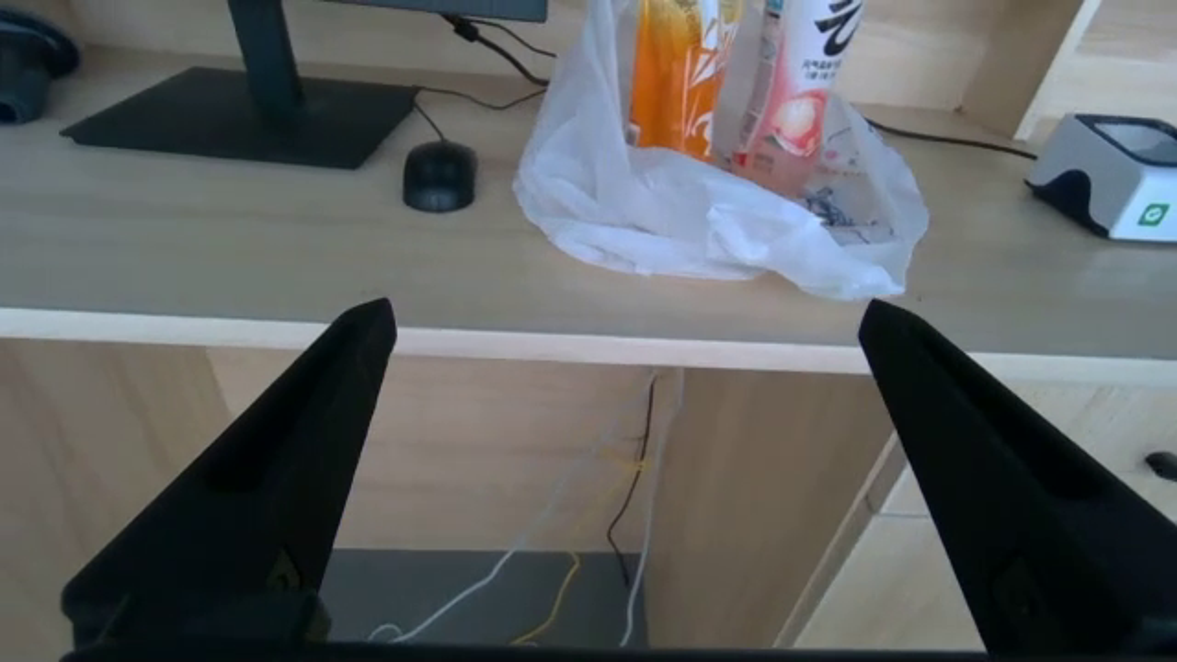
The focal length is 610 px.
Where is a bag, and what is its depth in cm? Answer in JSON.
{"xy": [639, 210], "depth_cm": 36.2}
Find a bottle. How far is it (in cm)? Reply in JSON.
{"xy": [685, 26], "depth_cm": 37.5}
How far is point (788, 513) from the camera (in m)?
0.557
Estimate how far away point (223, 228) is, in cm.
38.1
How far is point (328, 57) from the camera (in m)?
0.665
